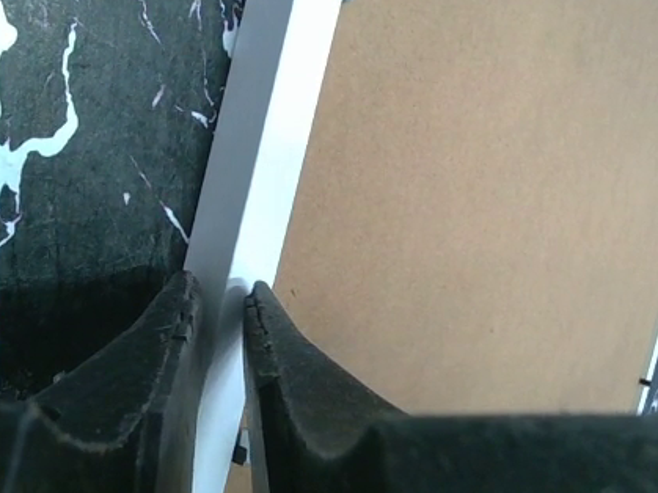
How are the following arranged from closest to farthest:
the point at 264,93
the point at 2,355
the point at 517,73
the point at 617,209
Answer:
the point at 2,355 < the point at 264,93 < the point at 517,73 < the point at 617,209

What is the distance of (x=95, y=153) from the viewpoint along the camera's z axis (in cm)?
12.7

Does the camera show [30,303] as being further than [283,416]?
Yes

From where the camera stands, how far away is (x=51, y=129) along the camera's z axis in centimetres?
11.8

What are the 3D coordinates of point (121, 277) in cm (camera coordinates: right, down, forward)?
(-4.4, 0.6, 14.0)

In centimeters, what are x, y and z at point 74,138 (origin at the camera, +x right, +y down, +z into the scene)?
(-4.8, -2.0, 12.3)

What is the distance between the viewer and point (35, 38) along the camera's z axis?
0.11 meters

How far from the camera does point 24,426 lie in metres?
0.04

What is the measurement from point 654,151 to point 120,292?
0.34 meters

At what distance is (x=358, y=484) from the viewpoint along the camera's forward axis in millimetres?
41

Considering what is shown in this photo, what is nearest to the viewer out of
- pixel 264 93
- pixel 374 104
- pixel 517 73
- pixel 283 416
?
pixel 283 416

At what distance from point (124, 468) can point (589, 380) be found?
39.2cm

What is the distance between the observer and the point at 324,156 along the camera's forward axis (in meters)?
0.17

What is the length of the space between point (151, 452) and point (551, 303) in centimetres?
28.1

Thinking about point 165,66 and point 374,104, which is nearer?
point 165,66

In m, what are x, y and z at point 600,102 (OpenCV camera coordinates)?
(0.115, -0.062, 0.307)

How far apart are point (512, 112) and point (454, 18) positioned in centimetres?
5.5

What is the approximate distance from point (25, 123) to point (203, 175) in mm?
45

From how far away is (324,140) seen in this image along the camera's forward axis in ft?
0.56

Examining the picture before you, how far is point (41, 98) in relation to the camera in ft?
0.38

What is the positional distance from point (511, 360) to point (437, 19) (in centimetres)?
16.3

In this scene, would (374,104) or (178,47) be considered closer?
(178,47)

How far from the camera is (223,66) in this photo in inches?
5.82
